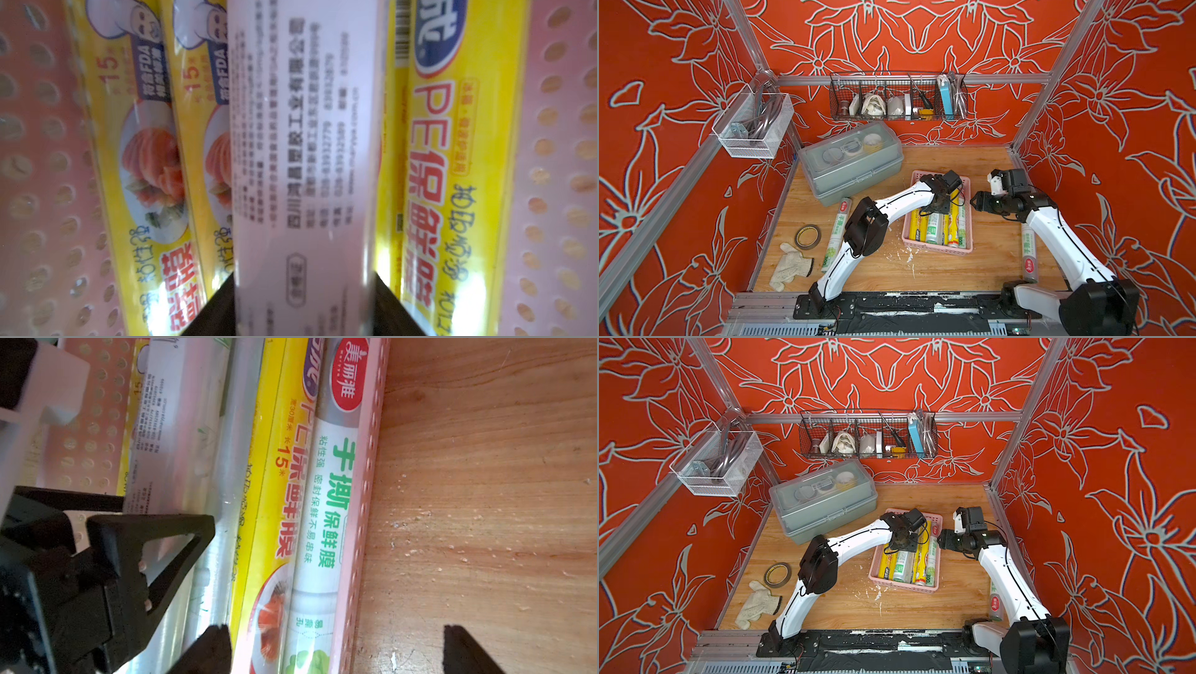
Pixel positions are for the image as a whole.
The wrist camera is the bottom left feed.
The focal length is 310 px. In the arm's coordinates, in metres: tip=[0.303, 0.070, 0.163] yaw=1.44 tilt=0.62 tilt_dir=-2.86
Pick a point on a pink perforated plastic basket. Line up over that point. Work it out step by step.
Pink perforated plastic basket: pixel (370, 401)
Spot straight below the gripper: (398, 560)
Offset right in the picture ≈ -0.005 m
Offset up in the picture ≈ 0.092 m
Picture right, in the arm's axes = (cos(yaw), sin(yaw)) = (cos(1.44), sin(1.44)) = (0.130, 0.991)
Picture up, in the arm's axes = (-sin(yaw), cos(yaw)) = (-0.991, 0.130)
Move = offset right · picture right + offset up · picture up = -0.005 · (0.130, 0.991) + 0.092 · (-0.991, 0.130) = (-0.092, 0.007) m
New position = tip + move = (0.303, 0.070) + (-0.092, 0.007) = (0.211, 0.077) m
Length of the move = √((-0.092)² + 0.007²) = 0.092 m
Lined up before moving (within 0.02 m)? 0.092 ≥ 0.02, so no
